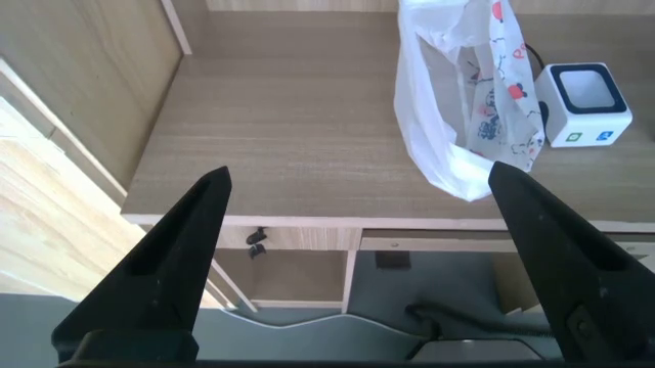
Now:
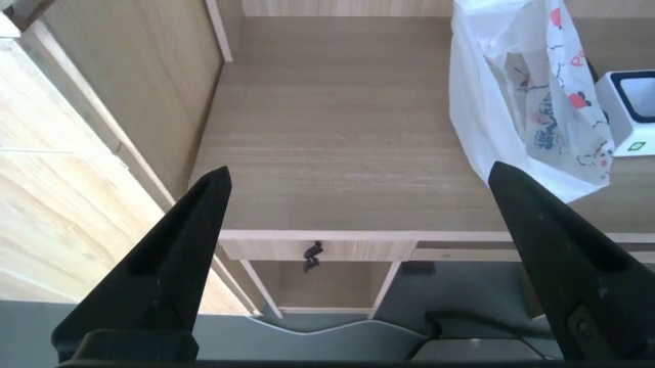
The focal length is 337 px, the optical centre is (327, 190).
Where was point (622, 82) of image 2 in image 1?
[562, 74]
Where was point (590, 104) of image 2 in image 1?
[526, 95]
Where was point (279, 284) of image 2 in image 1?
[253, 278]
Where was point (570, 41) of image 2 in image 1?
[512, 34]
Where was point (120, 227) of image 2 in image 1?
[73, 214]
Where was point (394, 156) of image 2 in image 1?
[339, 146]
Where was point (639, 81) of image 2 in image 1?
[579, 73]
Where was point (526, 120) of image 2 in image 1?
[472, 111]
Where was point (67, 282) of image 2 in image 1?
[34, 272]
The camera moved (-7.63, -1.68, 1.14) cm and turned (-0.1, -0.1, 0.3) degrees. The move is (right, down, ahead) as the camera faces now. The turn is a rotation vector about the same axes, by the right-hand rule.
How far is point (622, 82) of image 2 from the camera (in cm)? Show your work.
In image 1: (562, 74)
Lens distortion: small
With the camera's turn undone = (562, 74) rotated by (0.1, 0.1, -0.3) degrees = (562, 72)
Shift in x = 562 - 622 = -60 px
Pixels from centre = 562 - 327 = 235 px
Depth = (focal length * move right - pixels from centre * move ahead) / shift = (337 * (-7.63) - 235 * 1.14) / (-60) = (-2571.31 - 267.9) / (-60) = -2839.21 / (-60) = 47.3 cm
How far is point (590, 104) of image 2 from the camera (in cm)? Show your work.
In image 1: (526, 95)
Lens distortion: small
With the camera's turn undone = (526, 95) rotated by (0.1, 0.1, -0.3) degrees = (526, 93)
Shift in x = 526 - 590 = -64 px
Pixels from centre = 526 - 327 = 199 px
Depth = (focal length * move right - pixels from centre * move ahead) / shift = (337 * (-7.63) - 199 * 1.14) / (-64) = (-2571.31 - 226.86) / (-64) = -2798.17 / (-64) = 43.7 cm
